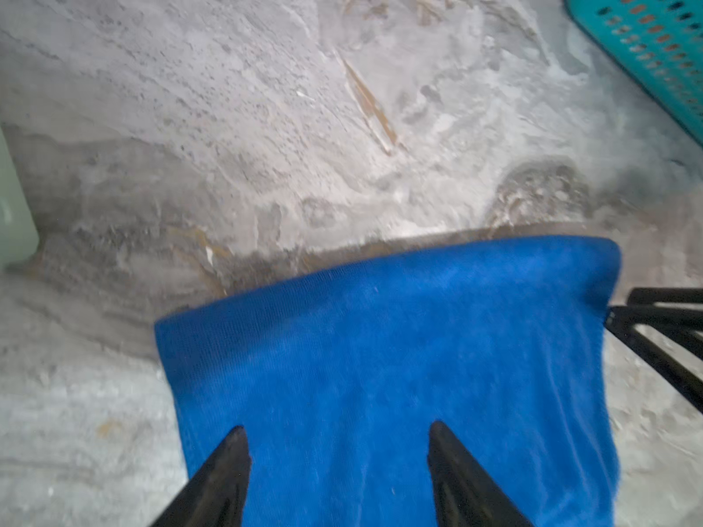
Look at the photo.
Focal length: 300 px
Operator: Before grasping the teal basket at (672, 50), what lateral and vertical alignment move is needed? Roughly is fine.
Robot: Right 235 mm and up 124 mm
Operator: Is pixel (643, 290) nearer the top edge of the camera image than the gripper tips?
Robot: Yes
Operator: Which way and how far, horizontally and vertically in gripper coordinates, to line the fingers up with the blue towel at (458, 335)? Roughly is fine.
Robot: Right 77 mm and down 27 mm
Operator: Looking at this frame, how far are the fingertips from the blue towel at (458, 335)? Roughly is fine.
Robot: 118 mm
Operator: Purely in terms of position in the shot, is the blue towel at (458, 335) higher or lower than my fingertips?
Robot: Higher
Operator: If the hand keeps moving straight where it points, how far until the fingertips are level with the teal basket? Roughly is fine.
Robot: 182 mm
